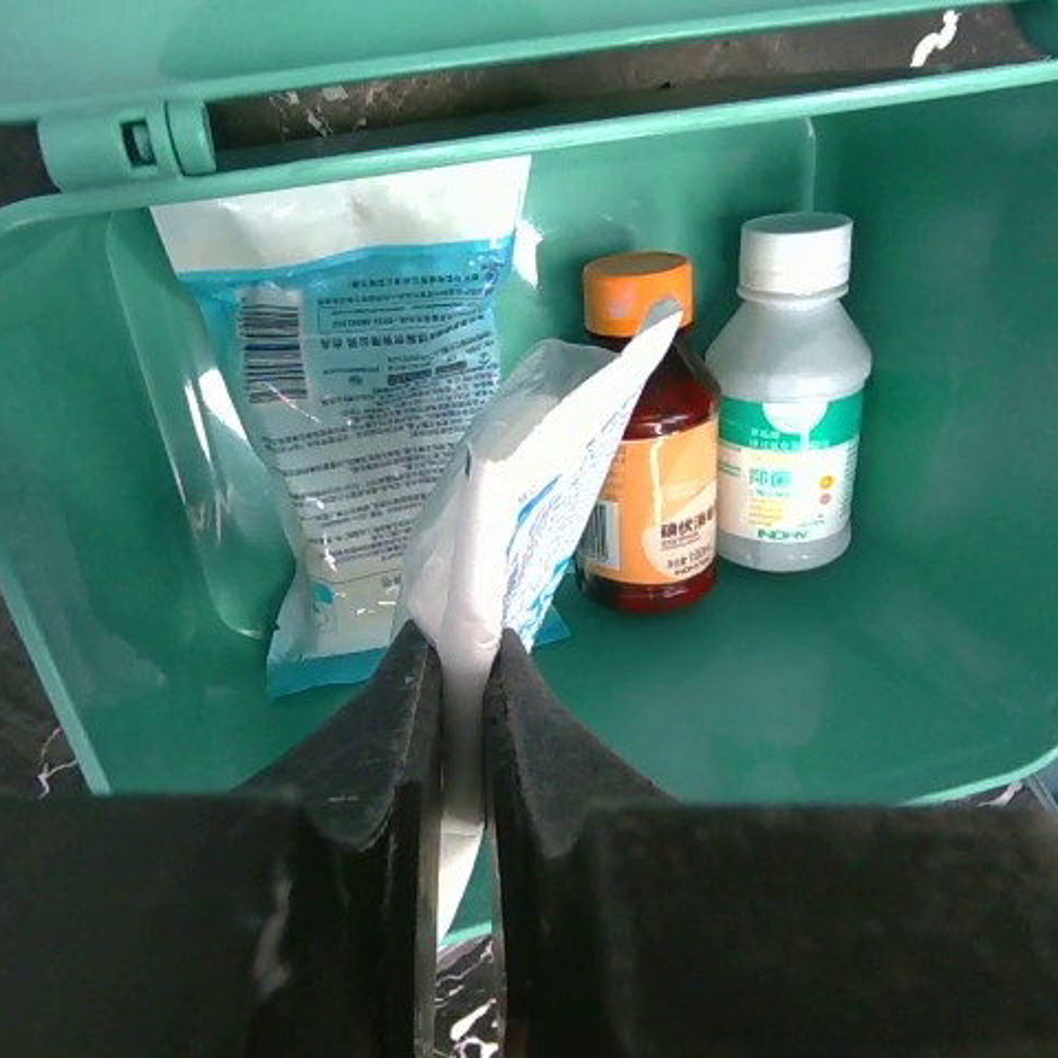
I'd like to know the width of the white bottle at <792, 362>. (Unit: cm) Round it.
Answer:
Approximately 4 centimetres.
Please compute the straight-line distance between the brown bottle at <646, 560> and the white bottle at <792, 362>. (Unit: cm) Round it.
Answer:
Straight line: 7 centimetres.
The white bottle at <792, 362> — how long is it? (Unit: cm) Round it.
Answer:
Around 10 centimetres long.
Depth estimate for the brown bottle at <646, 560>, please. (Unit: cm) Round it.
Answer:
That's 25 centimetres.
